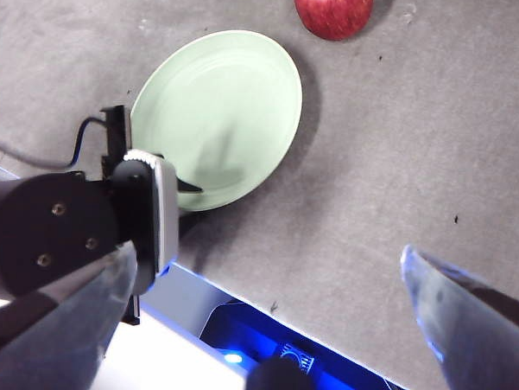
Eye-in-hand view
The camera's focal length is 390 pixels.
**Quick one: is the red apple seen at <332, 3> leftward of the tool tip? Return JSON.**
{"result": false}

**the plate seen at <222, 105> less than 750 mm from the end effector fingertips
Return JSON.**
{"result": true}

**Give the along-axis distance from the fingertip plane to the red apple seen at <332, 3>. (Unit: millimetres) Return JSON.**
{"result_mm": 257}

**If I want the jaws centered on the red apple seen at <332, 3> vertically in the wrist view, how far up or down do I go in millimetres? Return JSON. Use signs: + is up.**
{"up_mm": 94}

